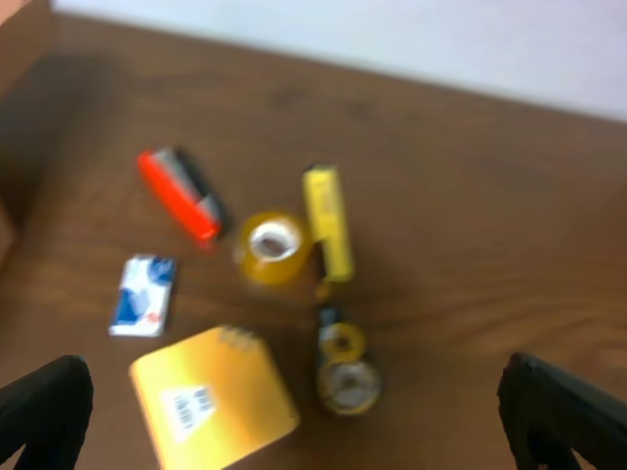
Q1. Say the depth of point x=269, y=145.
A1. Close to 41.1 centimeters.

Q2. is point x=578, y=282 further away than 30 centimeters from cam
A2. yes

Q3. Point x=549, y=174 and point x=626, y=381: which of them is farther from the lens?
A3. Point x=549, y=174 is more distant.

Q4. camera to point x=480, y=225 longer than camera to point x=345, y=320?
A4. yes

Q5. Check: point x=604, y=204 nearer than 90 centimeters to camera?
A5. yes

